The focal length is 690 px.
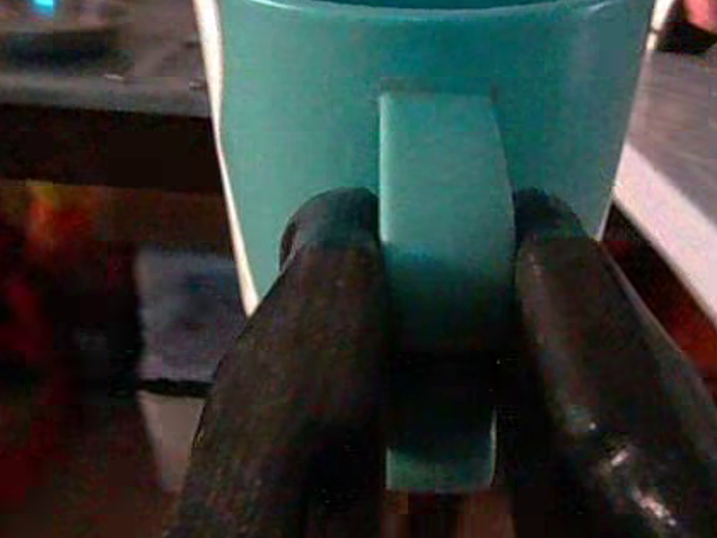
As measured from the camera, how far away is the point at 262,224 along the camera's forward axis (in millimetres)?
124

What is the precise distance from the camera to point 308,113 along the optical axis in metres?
0.097

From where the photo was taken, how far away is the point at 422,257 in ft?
0.246

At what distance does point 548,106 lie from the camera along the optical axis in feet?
0.312

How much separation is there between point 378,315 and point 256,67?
0.162 feet

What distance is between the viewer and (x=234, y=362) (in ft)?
0.214

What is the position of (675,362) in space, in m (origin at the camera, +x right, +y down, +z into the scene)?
(0.029, 0.008, 0.062)

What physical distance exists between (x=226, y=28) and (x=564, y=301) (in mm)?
66

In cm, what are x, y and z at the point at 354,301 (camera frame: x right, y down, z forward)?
(0.0, 0.3, 6.7)

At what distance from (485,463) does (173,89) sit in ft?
1.561

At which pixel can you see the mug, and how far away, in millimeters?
(434, 94), 87 millimeters

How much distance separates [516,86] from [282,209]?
0.147 feet

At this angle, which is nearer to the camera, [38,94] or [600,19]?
[600,19]

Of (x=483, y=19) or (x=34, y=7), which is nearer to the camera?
(x=483, y=19)

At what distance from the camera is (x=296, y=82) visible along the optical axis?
3.72 inches

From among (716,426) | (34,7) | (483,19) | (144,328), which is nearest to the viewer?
(716,426)

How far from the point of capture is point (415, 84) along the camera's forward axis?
3.45 inches

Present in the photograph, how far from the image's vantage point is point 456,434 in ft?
0.284
